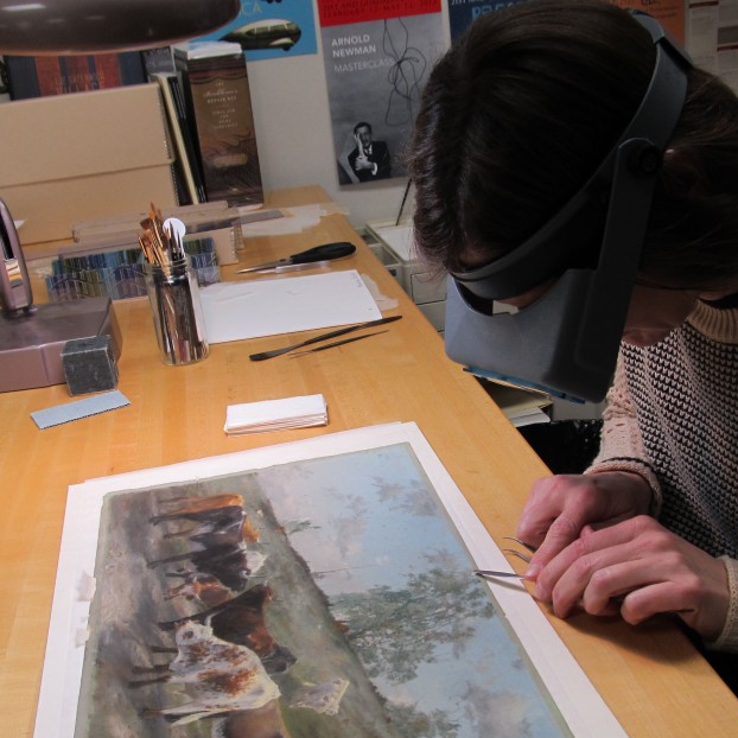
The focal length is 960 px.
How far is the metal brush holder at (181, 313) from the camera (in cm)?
124.8
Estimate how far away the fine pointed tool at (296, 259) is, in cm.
160.1
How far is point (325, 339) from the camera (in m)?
1.273
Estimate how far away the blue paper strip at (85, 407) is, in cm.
116.1
